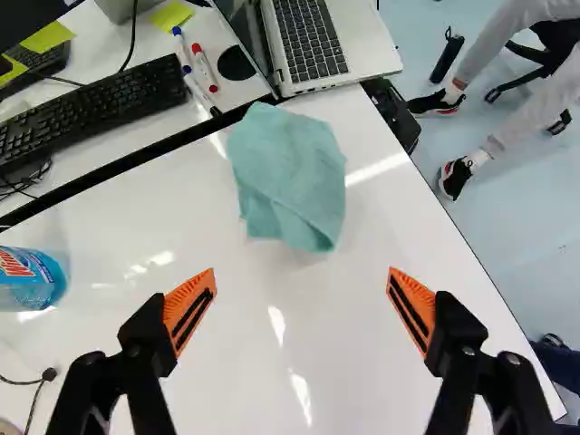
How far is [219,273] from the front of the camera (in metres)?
0.333

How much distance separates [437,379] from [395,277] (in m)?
0.225

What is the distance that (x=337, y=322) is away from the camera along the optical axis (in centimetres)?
30.4

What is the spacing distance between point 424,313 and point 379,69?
1.392 ft

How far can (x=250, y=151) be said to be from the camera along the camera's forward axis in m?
0.337

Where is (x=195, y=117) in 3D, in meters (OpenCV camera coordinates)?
(-0.192, -0.203, 0.404)

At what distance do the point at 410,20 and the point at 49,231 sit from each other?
7.038 ft

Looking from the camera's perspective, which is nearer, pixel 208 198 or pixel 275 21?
pixel 208 198

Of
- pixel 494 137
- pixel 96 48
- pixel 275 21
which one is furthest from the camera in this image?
pixel 494 137

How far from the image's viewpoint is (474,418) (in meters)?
0.261

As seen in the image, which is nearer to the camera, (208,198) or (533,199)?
(208,198)

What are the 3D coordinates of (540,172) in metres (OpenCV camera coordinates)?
(1.309, -0.285, 1.127)

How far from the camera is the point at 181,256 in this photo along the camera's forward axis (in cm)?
34.3

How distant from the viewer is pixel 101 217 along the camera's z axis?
0.369 metres

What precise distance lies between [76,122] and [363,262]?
55.7cm

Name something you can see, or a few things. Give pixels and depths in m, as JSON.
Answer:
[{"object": "tabletop", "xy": [353, 362], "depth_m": 0.290}, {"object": "laptop", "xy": [361, 46], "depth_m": 0.397}]

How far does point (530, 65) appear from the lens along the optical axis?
4.238 feet

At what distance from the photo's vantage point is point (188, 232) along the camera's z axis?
35.2 centimetres
